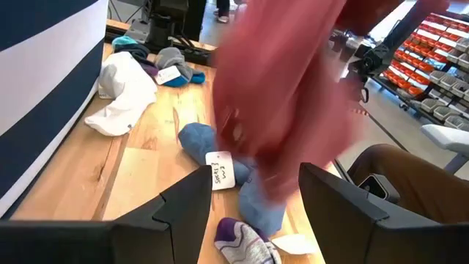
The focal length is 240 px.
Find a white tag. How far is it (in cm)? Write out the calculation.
Location: (218, 160)
Endpoints: (217, 151), (223, 188)
Apparent size = √((223 − 217)² + (188 − 151)²) = 37 px
True size ≈ 4.9 cm
Depth = focal length × true size ÷ apparent size = 240 × 4.9 ÷ 37 = 31.8 cm
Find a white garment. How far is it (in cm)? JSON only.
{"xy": [126, 83], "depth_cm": 38.2}
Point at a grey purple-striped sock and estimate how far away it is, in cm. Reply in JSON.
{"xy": [246, 248], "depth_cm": 23.1}
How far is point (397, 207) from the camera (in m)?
0.07
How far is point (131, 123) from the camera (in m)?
0.34
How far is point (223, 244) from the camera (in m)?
0.25
